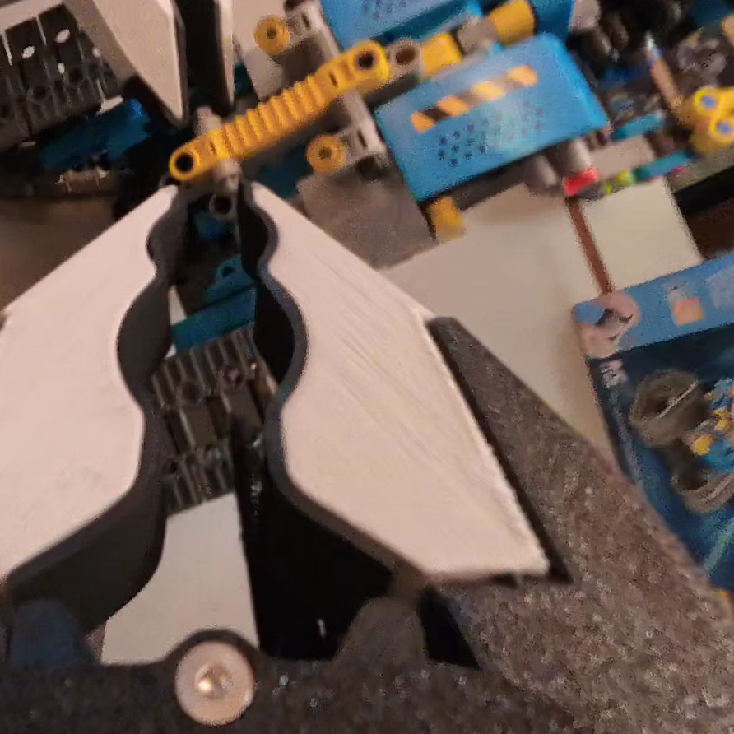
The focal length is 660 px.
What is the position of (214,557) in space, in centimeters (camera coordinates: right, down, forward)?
(-5.4, 6.2, 22.8)

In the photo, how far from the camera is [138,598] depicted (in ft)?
0.676

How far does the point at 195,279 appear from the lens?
17.4 cm

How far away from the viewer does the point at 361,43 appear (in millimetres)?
141

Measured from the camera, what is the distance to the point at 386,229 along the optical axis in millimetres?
161

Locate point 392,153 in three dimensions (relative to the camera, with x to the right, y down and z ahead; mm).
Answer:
(4, -49, 148)

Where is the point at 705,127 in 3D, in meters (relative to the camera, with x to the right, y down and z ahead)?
(0.085, -0.064, 0.189)

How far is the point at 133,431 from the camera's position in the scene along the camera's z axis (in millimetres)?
76

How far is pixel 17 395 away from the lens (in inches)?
3.01

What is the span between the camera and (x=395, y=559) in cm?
7.0

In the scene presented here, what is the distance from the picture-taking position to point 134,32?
5.11 inches

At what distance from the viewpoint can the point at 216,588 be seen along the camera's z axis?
226 millimetres
